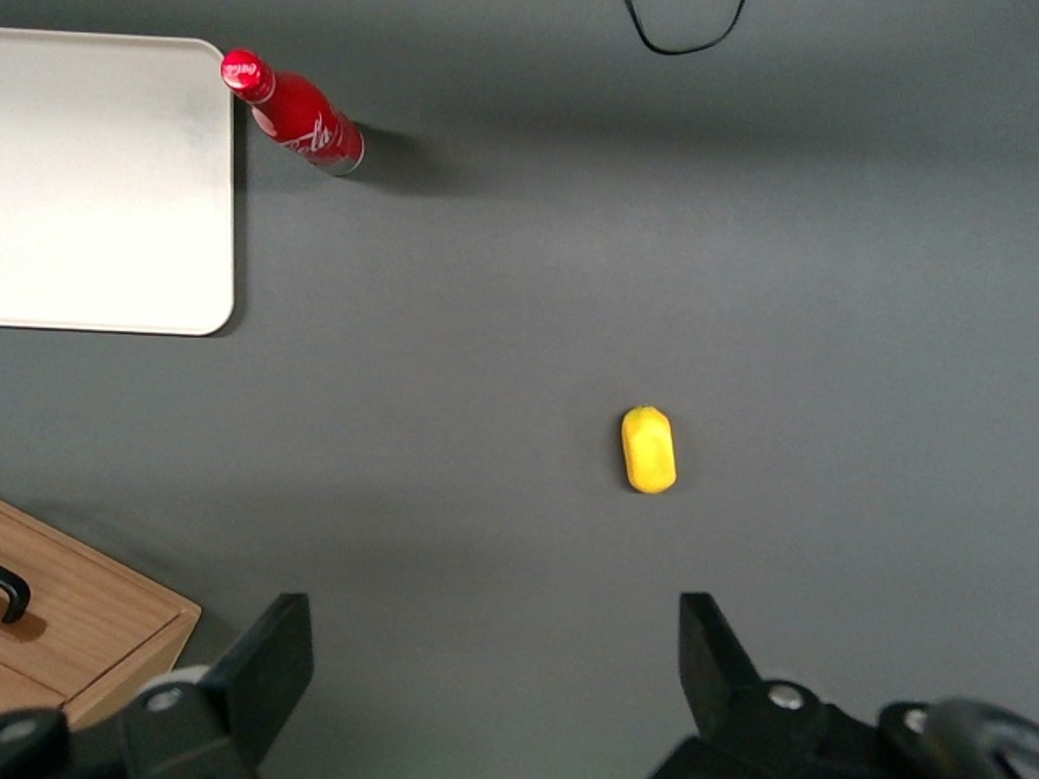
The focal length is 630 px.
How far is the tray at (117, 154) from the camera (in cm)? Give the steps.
Physical span: about 26.8 cm
Opposite edges: (116, 36), (116, 330)
Span in pixels = 330 - 36 = 294 px
Depth = focal length * physical span / span in pixels = 630 * 26.8 / 294 = 57.4 cm
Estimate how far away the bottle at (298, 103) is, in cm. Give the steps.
Physical span: about 5.2 cm
Opposite edges: (267, 134), (316, 86)
Span in pixels = sqrt((316 - 267)^2 + (134 - 86)^2) = 69 px
Depth = focal length * physical span / span in pixels = 630 * 5.2 / 69 = 47.5 cm
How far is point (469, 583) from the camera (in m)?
0.623
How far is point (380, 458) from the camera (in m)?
0.609
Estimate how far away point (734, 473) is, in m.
0.609
